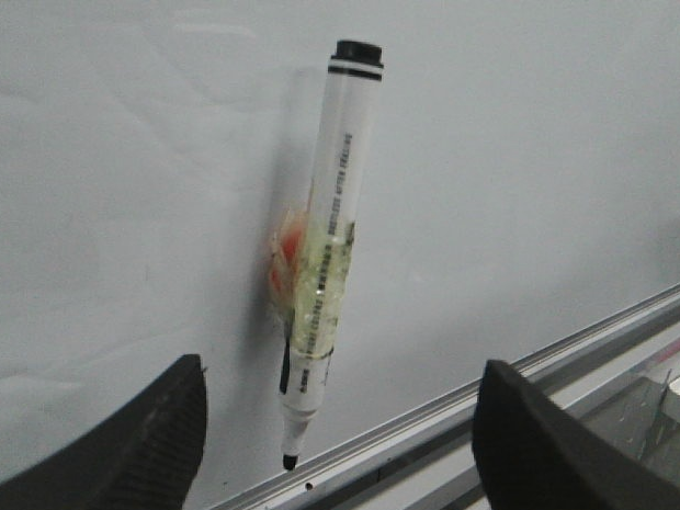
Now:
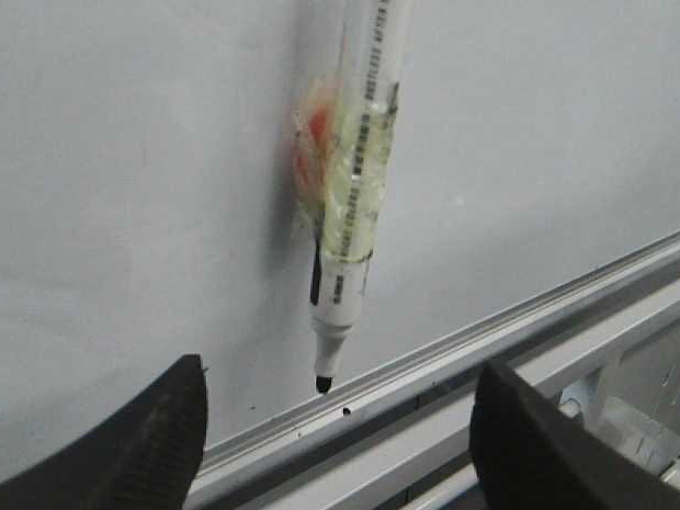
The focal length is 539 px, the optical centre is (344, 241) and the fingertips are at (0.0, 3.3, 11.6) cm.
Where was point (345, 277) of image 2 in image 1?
[310, 371]
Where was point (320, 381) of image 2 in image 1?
[287, 459]
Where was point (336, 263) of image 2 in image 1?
[302, 359]
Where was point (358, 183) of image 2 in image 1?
[321, 296]
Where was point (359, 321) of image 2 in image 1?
[321, 406]
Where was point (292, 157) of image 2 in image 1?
[267, 271]
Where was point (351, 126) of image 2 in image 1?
[317, 253]
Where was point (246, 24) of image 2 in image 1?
[234, 174]
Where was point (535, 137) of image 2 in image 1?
[474, 245]
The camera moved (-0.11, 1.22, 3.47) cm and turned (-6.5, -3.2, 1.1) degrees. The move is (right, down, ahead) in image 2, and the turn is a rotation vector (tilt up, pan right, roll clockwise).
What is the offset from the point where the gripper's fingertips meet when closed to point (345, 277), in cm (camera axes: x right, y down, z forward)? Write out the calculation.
Match in image 1: (310, 371)
Lens distortion: small
Corrected for the turn = (310, 371) rotated by (6.5, 3.2, -1.1) degrees = (342, 308)
Parallax in y = 308 - 277 = 31 px
Pixels from centre = 308 - 241 = 67 px
Depth = (focal length × move down - pixels from centre × move ahead) / parallax = (539 × 1.22 - 67 × 3.47) / 31 = (657.58 - 232.49) / 31 = 425.09 / 31 = 13.7 cm
Right of the camera = (x - centre x) × depth / focal length = (345 - 344) × 13.7 / 539 = 0.0 cm
Down from the camera = (y - centre y) × depth / focal length = (277 - 241) × 13.7 / 539 = 0.9 cm
From the fingertips = (right, down, depth) - fingertips = (0.0, 0.9, 13.7) - (0.0, 3.3, 11.6) = (0.0, -2.4, 2.1) cm
Between the fingers? no
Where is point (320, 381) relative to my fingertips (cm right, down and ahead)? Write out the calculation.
Match in image 1: (287, 459)
Lens distortion: small, but the shift is too small to rely on once the turn is undone
Depth ≈ 15.6 cm
Right of the camera = (x - centre x) × depth / focal length = (320 - 344) × 15.6 / 539 = -0.7 cm
Down from the camera = (y - centre y) × depth / focal length = (381 - 241) × 15.6 / 539 = 4.1 cm
From the fingertips = (right, down, depth) - fingertips = (-0.7, 4.1, 15.6) - (0.0, 3.3, 11.6) = (-0.7, 0.8, 4.0) cm
Between the fingers? no
